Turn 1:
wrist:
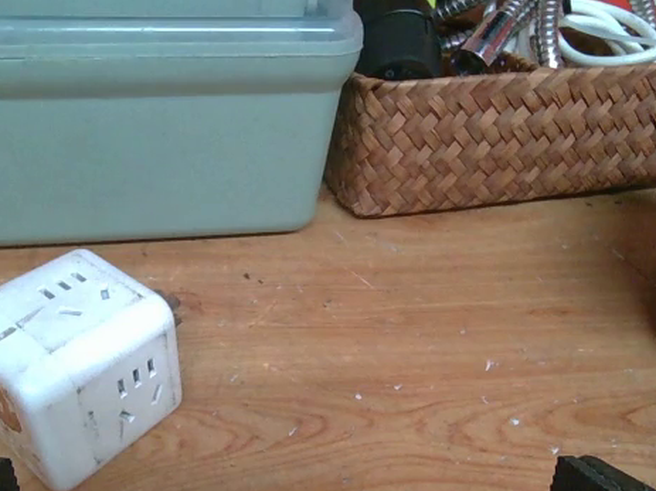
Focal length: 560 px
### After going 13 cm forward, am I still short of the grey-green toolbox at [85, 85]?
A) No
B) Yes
B

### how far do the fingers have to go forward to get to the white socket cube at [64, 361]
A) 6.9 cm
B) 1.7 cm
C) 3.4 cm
A

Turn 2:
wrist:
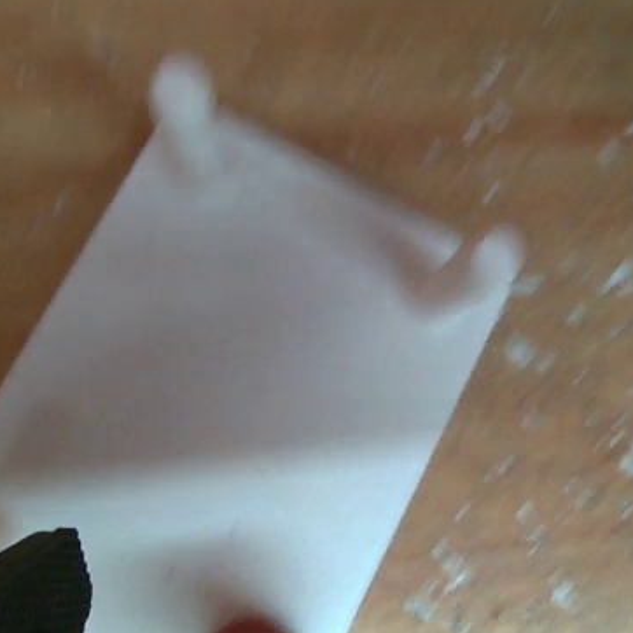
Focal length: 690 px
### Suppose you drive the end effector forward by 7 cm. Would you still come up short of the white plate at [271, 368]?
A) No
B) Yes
B

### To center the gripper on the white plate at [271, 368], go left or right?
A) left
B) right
A

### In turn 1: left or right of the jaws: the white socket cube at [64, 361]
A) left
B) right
A

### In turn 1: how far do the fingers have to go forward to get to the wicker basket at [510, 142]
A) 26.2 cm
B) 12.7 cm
A

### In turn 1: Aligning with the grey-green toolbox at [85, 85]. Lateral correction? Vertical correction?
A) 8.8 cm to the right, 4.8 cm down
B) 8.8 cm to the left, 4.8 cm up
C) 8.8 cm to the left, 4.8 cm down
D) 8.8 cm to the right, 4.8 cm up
B

